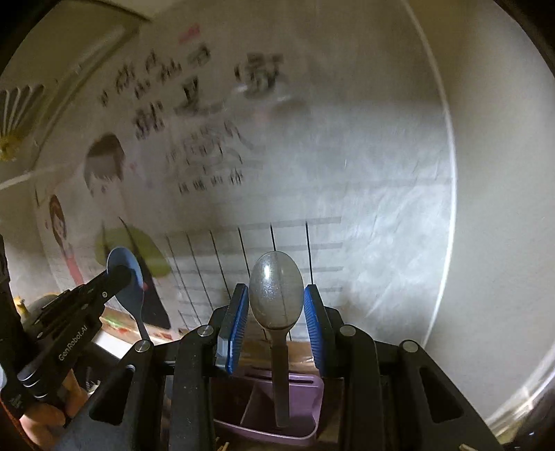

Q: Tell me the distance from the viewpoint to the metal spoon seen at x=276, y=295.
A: ~116 mm.
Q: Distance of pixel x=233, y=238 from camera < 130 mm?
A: No.
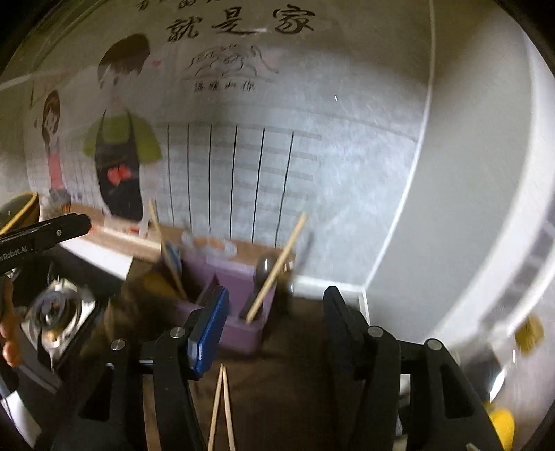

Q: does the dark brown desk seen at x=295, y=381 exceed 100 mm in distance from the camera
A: Yes.
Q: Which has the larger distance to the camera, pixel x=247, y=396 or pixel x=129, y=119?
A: Pixel x=129, y=119.
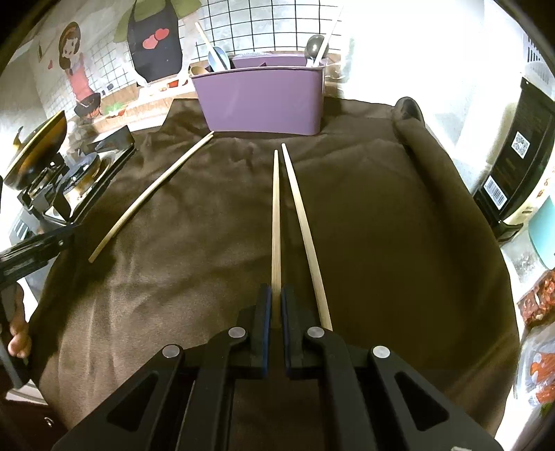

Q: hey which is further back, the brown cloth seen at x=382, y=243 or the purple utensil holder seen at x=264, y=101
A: The purple utensil holder.
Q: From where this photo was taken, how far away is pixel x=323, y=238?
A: ~173 mm.
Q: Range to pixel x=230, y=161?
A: ~245 mm.
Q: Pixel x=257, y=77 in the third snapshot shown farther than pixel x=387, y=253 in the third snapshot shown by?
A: ~54 mm.
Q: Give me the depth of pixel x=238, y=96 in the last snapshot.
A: ~242 mm.
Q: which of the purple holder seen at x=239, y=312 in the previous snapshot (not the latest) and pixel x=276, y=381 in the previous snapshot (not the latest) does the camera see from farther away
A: The purple holder seen at x=239, y=312 in the previous snapshot (not the latest).
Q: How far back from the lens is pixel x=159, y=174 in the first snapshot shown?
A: ~257 mm.
